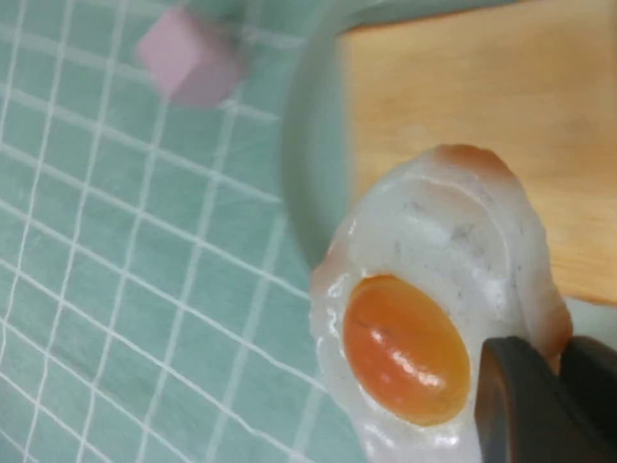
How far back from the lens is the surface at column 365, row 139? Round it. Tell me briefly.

The estimated depth of the surface at column 365, row 139 from the camera is 26 cm.

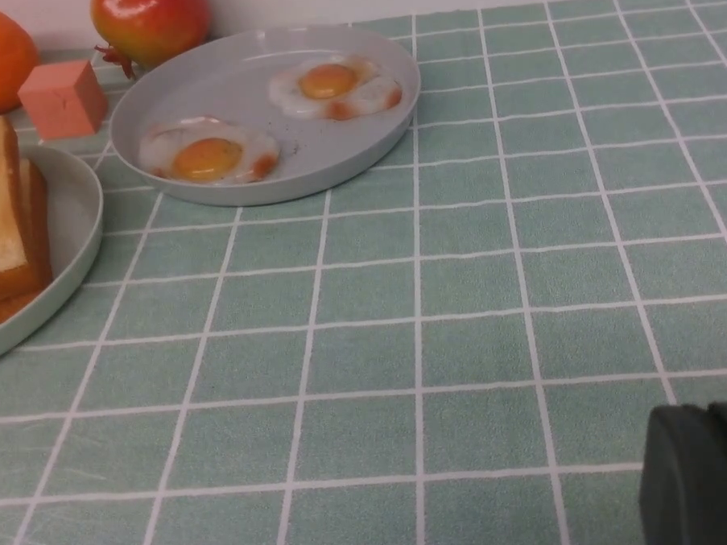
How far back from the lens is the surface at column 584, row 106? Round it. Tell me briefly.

The estimated depth of the surface at column 584, row 106 from the camera is 42 cm.

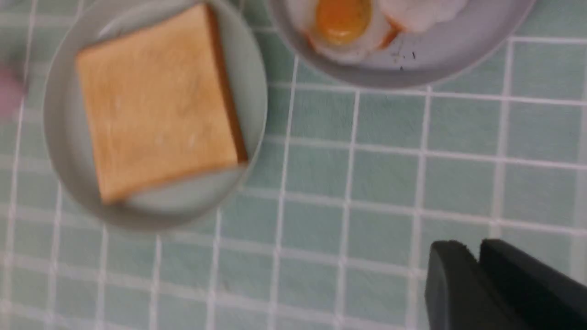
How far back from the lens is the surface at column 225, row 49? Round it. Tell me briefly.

The estimated depth of the surface at column 225, row 49 from the camera is 32 cm.

